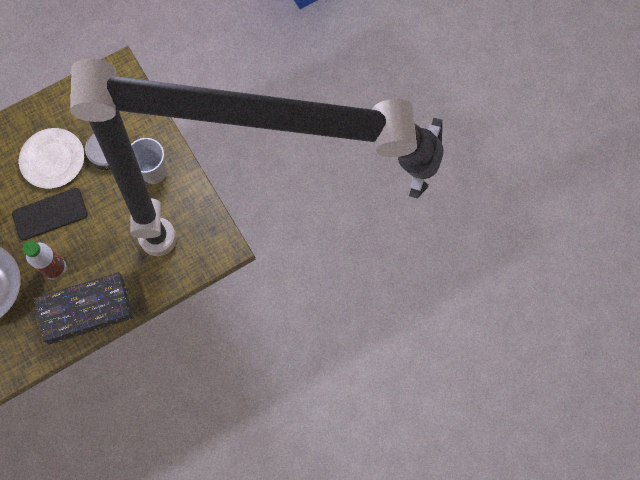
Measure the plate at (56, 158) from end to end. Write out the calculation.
Actual span ≈ 13.8 cm
Edges: (19, 158), (83, 158)
Span in the image = 83 − 19 = 64 px
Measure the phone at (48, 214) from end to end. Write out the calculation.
Actual span ≈ 14.9 cm
Edges: (15, 226), (83, 202)
Span in the image = √((83 − 15)² + (226 − 202)²) = 72 px
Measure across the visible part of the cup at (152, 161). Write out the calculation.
Actual span ≈ 9.7 cm
Edges: (144, 138), (159, 181)
Span in the image = √((159 − 144)² + (181 − 138)²) = 46 px
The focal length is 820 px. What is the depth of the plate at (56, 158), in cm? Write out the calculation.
Distance = focal length × actual span / span in the image = 820 × 13.8 / 64 = 176.8 cm
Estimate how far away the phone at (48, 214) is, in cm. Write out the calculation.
Distance = focal length × actual span / span in the image = 820 × 14.9 / 72 = 169.7 cm
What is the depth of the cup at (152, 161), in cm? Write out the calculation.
Distance = focal length × actual span / span in the image = 820 × 9.7 / 46 = 172.9 cm
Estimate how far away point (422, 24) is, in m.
2.87
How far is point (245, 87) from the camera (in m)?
2.80
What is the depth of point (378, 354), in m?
2.53
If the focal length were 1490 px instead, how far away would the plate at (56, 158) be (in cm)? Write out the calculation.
Distance = focal length × actual span / span in the image = 1490 × 13.8 / 64 = 321.3 cm
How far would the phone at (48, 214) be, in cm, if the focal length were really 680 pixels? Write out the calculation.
Distance = focal length × actual span / span in the image = 680 × 14.9 / 72 = 140.7 cm
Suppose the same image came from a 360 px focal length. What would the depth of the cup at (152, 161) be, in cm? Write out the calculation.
Distance = focal length × actual span / span in the image = 360 × 9.7 / 46 = 75.9 cm
